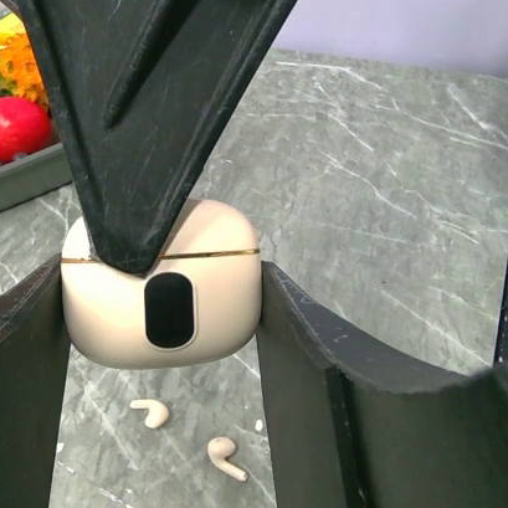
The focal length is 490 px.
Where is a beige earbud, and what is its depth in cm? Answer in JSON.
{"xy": [153, 411], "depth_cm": 34.2}
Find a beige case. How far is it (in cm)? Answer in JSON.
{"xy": [211, 252], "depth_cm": 12.3}
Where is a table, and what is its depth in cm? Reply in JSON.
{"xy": [390, 199], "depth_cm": 47.1}
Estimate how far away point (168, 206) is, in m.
0.113
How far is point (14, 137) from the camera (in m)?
0.534
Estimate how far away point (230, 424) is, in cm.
34.0
